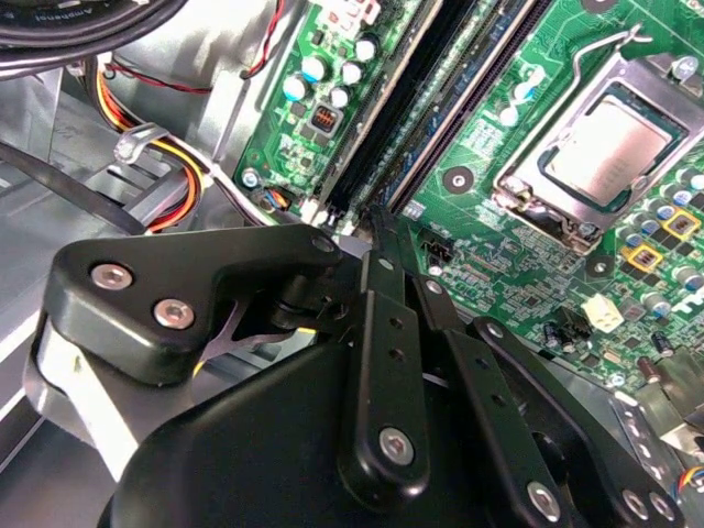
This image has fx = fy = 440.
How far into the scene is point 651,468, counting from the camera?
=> approximately 0.199 m
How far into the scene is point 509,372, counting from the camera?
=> approximately 0.111 m
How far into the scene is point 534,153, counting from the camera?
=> approximately 0.163 m
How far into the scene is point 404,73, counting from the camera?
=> approximately 0.148 m
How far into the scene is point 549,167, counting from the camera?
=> approximately 0.164 m
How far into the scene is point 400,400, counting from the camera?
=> approximately 0.074 m
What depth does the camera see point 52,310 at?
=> approximately 0.073 m
